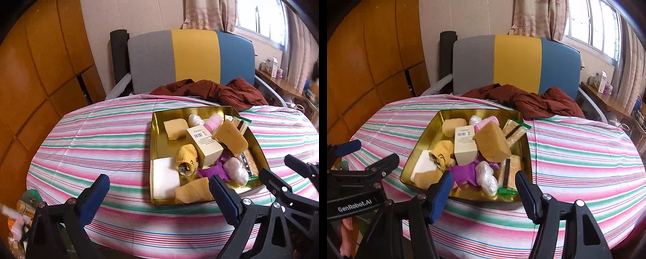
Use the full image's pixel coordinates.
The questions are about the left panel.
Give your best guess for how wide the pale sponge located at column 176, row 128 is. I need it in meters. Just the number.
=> 0.067
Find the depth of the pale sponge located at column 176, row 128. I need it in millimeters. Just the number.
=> 335
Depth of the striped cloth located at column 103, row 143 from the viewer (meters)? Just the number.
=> 0.391
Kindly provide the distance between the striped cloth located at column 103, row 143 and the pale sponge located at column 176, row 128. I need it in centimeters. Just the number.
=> 24.9
